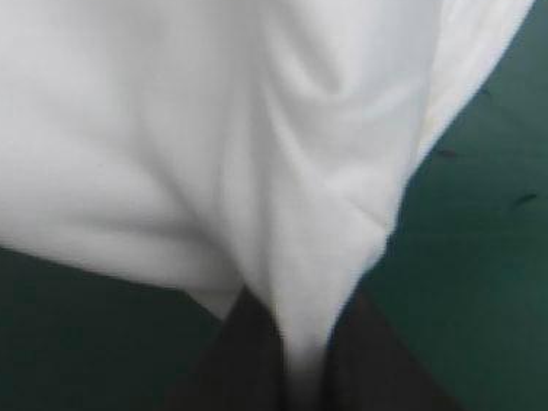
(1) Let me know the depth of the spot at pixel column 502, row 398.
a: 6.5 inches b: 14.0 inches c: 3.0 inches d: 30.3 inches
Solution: a
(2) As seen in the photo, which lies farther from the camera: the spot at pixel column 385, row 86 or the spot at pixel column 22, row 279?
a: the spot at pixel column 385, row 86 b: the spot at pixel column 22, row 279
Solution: b
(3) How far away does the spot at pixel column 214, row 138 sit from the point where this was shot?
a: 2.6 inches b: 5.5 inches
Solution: b
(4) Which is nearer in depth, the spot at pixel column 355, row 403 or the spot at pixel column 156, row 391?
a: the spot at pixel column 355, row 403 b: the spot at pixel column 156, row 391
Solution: a
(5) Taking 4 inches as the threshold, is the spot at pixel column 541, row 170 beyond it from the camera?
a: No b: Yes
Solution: b
